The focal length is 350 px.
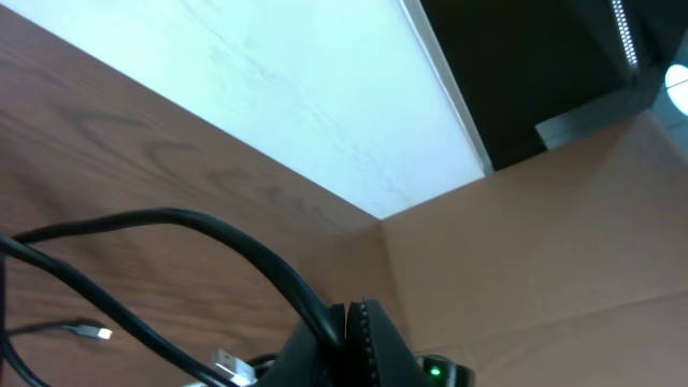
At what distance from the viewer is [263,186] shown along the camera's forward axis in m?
0.66

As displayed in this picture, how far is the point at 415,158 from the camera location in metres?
0.85

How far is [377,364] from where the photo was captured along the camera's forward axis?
63 mm

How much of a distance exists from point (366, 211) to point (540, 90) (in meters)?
0.56

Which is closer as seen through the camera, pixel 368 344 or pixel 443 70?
pixel 368 344

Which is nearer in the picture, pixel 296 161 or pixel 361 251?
pixel 296 161

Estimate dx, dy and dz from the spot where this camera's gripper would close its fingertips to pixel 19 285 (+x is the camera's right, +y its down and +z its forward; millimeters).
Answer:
(-274, 44, 196)

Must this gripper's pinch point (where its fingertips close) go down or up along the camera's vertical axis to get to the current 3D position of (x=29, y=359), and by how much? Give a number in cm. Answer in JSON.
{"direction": "down", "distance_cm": 10.0}

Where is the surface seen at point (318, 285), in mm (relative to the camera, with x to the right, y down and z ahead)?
(-54, 182, 694)

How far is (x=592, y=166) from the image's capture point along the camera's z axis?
2.880 ft

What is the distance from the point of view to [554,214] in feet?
2.93

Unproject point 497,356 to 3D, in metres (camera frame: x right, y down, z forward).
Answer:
(0.379, 0.408, 0.870)

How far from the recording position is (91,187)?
375mm

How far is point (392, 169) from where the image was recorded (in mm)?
873

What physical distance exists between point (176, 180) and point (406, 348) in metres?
0.48

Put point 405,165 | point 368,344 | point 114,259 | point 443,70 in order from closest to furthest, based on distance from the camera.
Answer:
point 368,344
point 114,259
point 443,70
point 405,165

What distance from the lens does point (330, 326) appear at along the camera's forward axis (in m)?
0.08

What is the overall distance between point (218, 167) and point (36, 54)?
0.837 feet

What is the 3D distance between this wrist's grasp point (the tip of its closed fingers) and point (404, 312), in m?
1.00

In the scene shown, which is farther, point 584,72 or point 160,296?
point 584,72

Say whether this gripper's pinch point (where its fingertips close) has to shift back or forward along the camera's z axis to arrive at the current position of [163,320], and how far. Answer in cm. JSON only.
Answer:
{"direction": "forward", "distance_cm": 29.4}

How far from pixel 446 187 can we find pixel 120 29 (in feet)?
2.85

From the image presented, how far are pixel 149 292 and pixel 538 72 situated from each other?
0.85 meters

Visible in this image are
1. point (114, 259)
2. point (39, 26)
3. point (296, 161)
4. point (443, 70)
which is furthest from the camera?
point (296, 161)

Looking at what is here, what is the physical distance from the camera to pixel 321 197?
85.2 cm

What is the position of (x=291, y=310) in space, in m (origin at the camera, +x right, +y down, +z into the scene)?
(-0.092, 0.197, 0.591)

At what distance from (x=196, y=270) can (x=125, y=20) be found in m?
0.31
